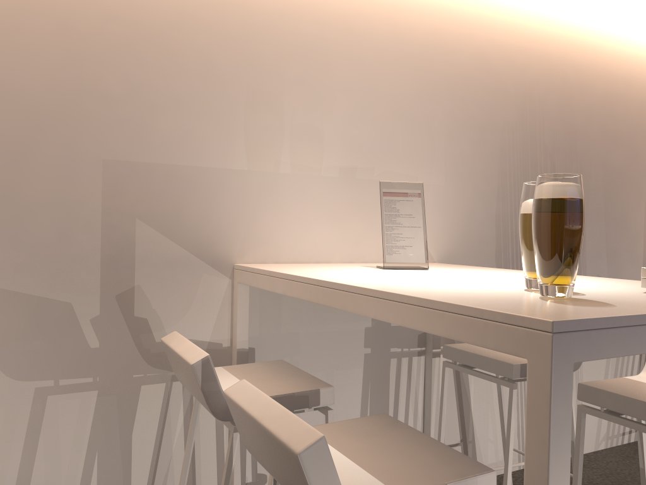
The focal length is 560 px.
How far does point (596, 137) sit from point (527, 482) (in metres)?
2.75

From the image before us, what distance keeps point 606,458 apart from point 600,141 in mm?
1775

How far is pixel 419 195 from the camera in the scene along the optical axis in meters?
2.14

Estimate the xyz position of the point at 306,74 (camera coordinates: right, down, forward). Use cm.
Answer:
(-7, -69, 231)

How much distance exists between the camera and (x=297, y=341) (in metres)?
2.32

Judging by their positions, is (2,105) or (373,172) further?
(373,172)

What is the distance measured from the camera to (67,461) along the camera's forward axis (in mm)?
1919

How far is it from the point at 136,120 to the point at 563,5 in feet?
7.73

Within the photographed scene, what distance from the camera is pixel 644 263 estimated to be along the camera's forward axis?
3394 millimetres

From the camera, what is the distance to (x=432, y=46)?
261 centimetres

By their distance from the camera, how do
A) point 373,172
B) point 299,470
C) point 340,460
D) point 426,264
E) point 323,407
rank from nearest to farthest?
point 299,470
point 340,460
point 323,407
point 426,264
point 373,172

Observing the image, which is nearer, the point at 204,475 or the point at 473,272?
the point at 473,272

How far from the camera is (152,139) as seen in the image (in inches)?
79.8

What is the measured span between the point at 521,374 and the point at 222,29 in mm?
1724

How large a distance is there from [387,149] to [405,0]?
2.23ft

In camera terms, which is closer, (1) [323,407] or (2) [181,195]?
(1) [323,407]

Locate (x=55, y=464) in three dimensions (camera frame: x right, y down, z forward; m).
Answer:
(-0.91, 0.75, 1.90)

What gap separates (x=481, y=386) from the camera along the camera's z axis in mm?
2801

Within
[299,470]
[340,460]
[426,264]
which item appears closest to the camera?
[299,470]

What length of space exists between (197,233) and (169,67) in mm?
613

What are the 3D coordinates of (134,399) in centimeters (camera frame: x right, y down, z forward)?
(-68, 57, 202)

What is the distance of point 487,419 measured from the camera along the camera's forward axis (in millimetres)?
2824

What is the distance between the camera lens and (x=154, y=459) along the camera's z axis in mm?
2057
